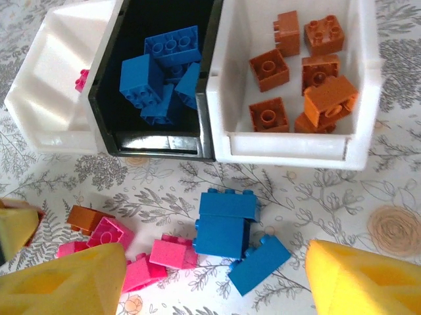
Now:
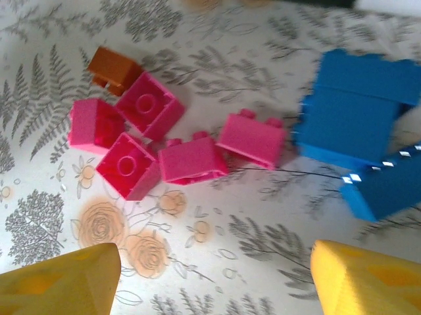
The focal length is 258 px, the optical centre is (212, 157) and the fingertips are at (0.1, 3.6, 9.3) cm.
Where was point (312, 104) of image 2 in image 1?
[199, 225]
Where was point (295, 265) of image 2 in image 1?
out of view
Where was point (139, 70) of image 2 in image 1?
[100, 216]
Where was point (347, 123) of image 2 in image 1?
[219, 235]
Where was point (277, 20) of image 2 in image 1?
[183, 164]
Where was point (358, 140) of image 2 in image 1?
[226, 245]
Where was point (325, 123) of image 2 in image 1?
[207, 237]
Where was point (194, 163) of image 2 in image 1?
[138, 276]
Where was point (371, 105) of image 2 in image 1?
[230, 222]
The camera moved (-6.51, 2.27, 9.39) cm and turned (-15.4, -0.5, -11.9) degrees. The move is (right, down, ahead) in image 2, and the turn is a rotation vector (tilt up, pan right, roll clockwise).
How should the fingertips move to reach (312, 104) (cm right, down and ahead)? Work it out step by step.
In image 1: (199, 225)
Lens distortion: small
Corrected for the turn = (199, 225) rotated by (15.4, 0.5, 11.9) degrees = (195, 151)
Parallax in x = 195 − 312 = -117 px
Pixels from centre = 195 − 212 = -17 px
Depth = (focal length × move right − pixels from centre × move ahead) / parallax = (258 × (-6.51) − (-17) × 9.39) / (-117) = (-1679.58 − (-159.63)) / (-117) = -1519.95 / (-117) = 13.0 cm
Right of the camera = (x − centre x) × depth / focal length = (312 − 212) × 13.0 / 258 = 5.0 cm
Down from the camera = (y − centre y) × depth / focal length = (104 − 157) × 13.0 / 258 = -2.7 cm
From the fingertips = (right, down, depth) − fingertips = (5.0, -2.7, 13.0) − (0.1, 3.6, 9.3) = (4.9, -6.3, 3.7) cm
If I closed now, would that point be between the fingertips? no
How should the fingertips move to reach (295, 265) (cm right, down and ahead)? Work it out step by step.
In image 1: out of view, so can't triangulate
Depth by eye ≈ 14.7 cm
Right of the camera = (x − centre x) × depth / focal length = (295 − 212) × 14.7 / 258 = 4.7 cm
Down from the camera = (y − centre y) × depth / focal length = (265 − 157) × 14.7 / 258 = 6.2 cm
From the fingertips = (right, down, depth) − fingertips = (4.7, 6.2, 14.7) − (0.1, 3.6, 9.3) = (4.6, 2.6, 5.4) cm
If I closed now, would that point be between the fingertips? no
